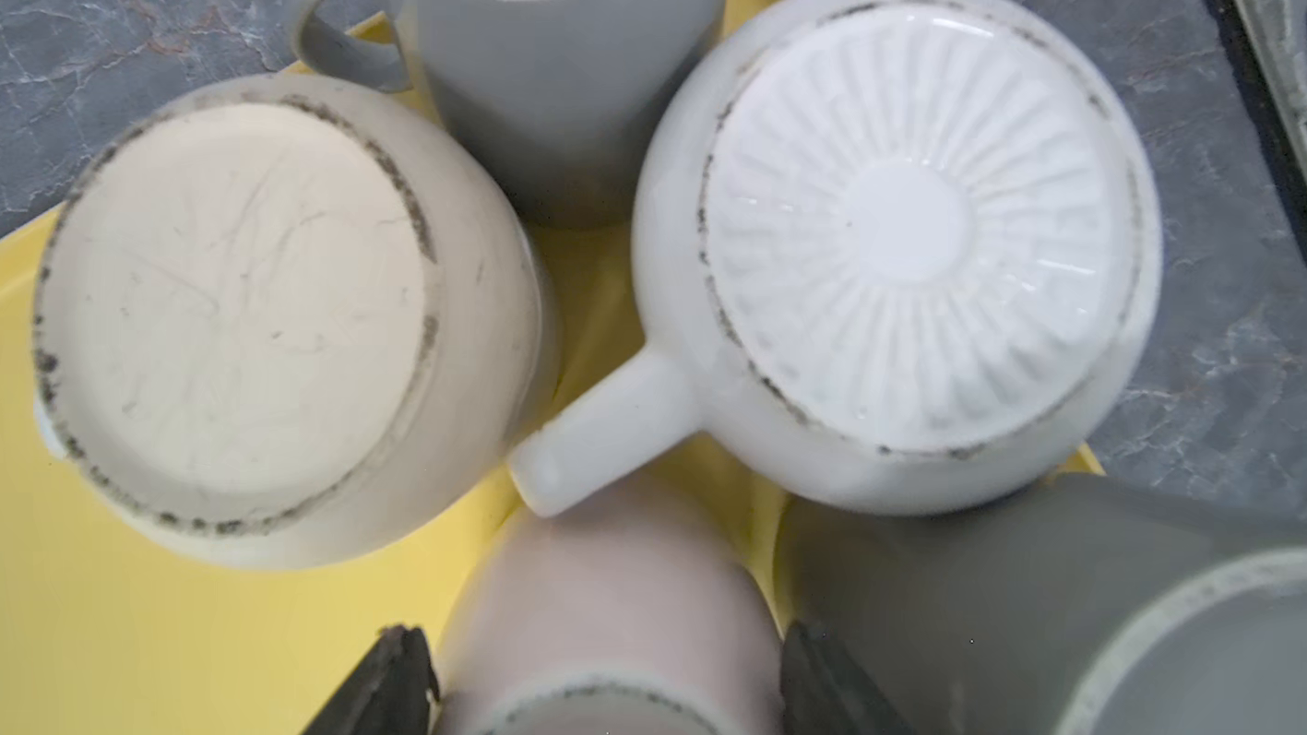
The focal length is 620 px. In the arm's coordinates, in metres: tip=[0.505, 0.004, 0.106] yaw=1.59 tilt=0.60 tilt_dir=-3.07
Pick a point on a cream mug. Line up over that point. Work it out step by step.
Cream mug: pixel (897, 229)
Where the gripper would land: (608, 527)
Error right in the picture ≈ 0.050 m
Error up in the picture ≈ 0.063 m
Picture right, in the arm's axes = (cos(yaw), sin(yaw)) = (cos(1.59), sin(1.59)) = (-0.019, 1.000)
Picture up, in the arm's axes = (-sin(yaw), cos(yaw)) = (-1.000, -0.019)
Move = error right · picture right + error up · picture up = 0.050 · (-0.019, 1.000) + 0.063 · (-1.000, -0.019) = (-0.064, 0.049) m
Target = tip + move = (0.505, 0.004) + (-0.064, 0.049) = (0.441, 0.053) m
Distance to move = √((-0.064)² + 0.049²) = 0.081 m
Lined up before moving (within 0.02 m)? 0.081 ≥ 0.02, so no
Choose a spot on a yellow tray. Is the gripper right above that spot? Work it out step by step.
Yellow tray: pixel (11, 686)
Where the gripper would land: (608, 527)
Error right in the picture ≈ -0.180 m
Error up in the picture ≈ -0.043 m
Picture right, in the arm's axes = (cos(yaw), sin(yaw)) = (cos(1.59), sin(1.59)) = (-0.019, 1.000)
Picture up, in the arm's axes = (-sin(yaw), cos(yaw)) = (-1.000, -0.019)
Move = error right · picture right + error up · picture up = -0.180 · (-0.019, 1.000) + (-0.043) · (-1.000, -0.019) = (0.046, -0.179) m
Target = tip + move = (0.505, 0.004) + (0.046, -0.179) = (0.551, -0.175) m
Distance to move = √(0.046² + (-0.179)²) = 0.185 m
Lined up (within 0.02 m)? 0.185 ≥ 0.02, so no
